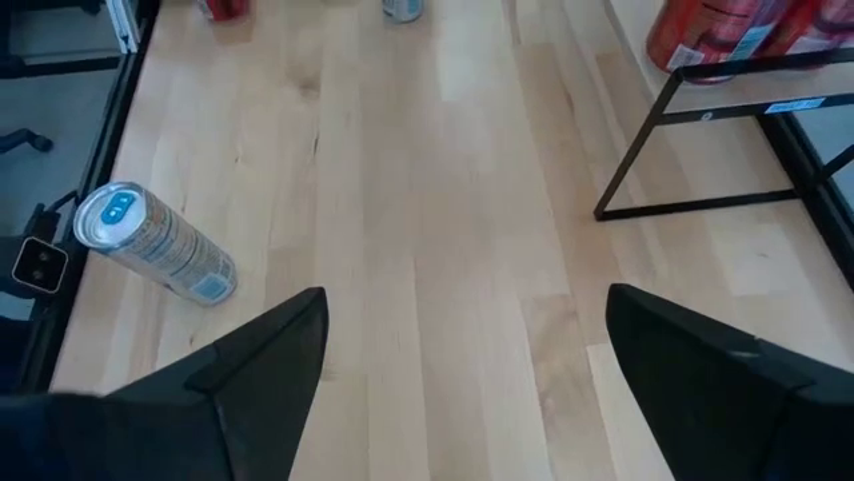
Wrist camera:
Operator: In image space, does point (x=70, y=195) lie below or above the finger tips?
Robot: above
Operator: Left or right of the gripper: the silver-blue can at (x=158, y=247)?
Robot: left
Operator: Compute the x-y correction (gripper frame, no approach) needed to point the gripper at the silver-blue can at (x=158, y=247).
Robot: left by 7.9 inches / down by 2.3 inches
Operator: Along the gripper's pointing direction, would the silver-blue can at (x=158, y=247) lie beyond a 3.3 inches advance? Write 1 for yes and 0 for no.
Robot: 1
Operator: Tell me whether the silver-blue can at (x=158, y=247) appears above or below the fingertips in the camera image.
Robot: above
